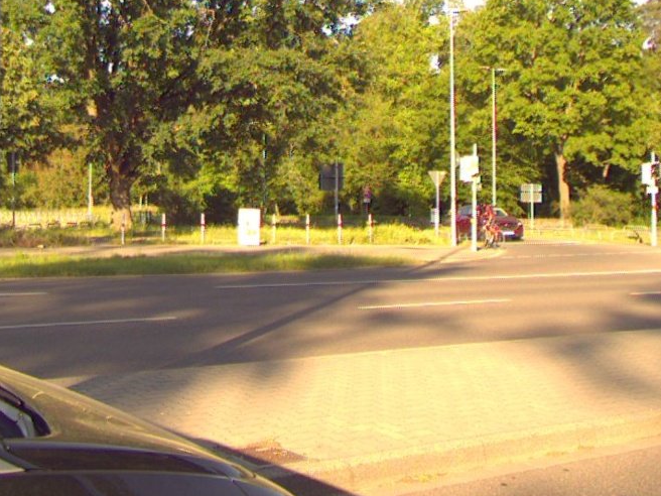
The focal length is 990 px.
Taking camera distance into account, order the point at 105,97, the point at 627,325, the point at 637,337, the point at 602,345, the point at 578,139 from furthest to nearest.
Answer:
the point at 578,139 > the point at 105,97 > the point at 627,325 > the point at 637,337 > the point at 602,345

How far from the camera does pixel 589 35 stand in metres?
79.2

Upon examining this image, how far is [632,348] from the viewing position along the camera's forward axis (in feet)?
30.5

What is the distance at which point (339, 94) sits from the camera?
4359 cm

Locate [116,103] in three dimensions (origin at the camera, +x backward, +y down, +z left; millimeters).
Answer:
(-44739, -6380, 9879)

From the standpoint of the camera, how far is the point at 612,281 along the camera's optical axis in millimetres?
18067

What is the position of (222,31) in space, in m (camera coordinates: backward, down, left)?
(-45.94, -9.71, 5.07)

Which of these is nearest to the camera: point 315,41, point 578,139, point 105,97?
point 315,41

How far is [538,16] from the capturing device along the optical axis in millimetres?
80253

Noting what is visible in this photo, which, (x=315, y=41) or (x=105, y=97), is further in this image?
(x=105, y=97)

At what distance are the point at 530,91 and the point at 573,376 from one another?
78.8 m

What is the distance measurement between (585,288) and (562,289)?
53cm

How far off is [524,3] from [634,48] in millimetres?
8821

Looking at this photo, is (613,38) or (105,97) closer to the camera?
(105,97)

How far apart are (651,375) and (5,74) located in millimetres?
24058

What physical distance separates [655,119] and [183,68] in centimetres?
4815

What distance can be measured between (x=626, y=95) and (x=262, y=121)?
39059 mm

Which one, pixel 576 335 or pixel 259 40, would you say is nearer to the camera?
pixel 576 335

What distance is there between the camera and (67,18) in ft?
112

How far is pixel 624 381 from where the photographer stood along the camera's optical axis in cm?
777

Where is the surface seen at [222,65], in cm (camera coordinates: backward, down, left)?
(-3828, -682, 423)

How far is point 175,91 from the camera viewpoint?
5010 cm

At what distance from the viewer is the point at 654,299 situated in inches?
603
